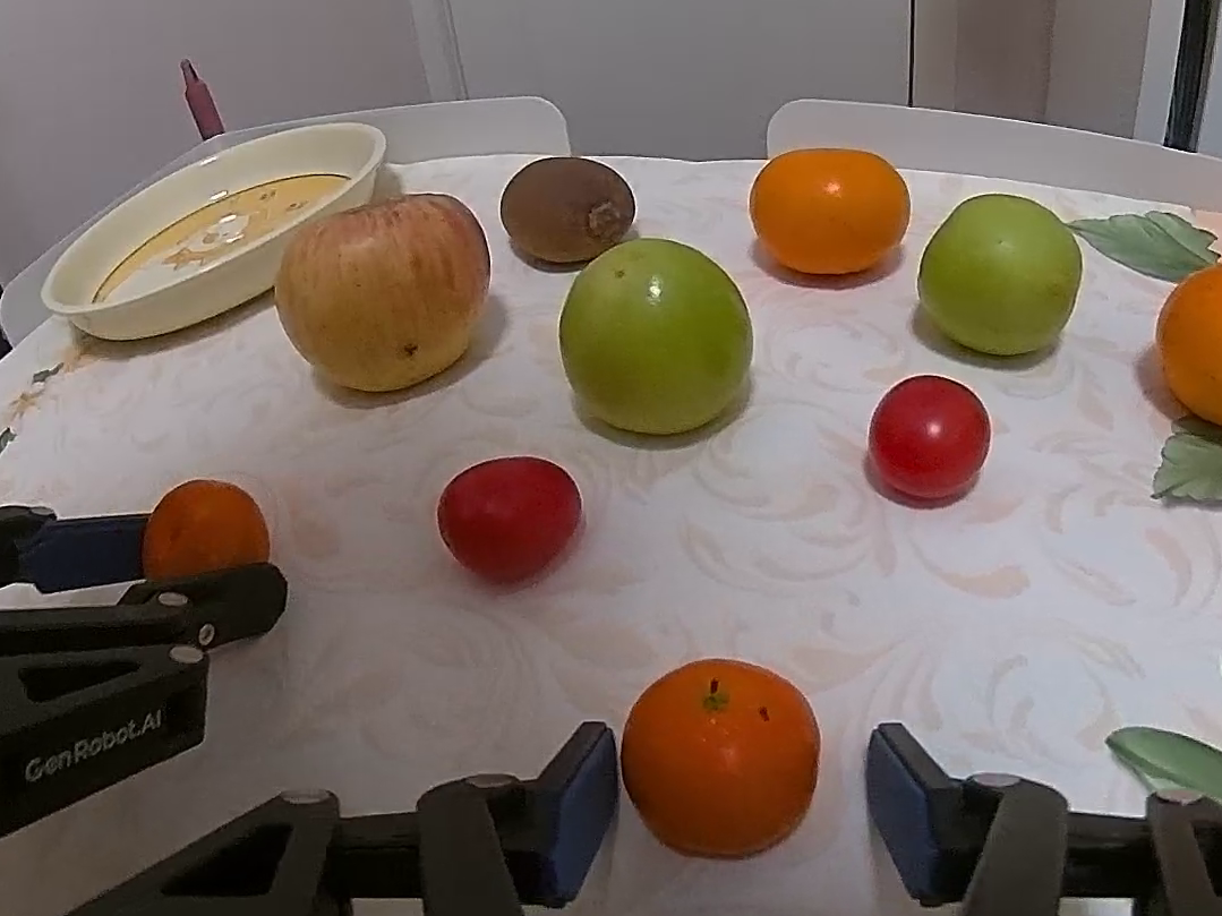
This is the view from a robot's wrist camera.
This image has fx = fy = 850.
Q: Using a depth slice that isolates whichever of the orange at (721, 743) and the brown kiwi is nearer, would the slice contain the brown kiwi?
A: No.
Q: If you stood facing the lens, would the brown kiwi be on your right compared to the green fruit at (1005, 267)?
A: Yes.
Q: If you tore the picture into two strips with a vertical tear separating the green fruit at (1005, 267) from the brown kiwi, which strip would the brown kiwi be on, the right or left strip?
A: Left.
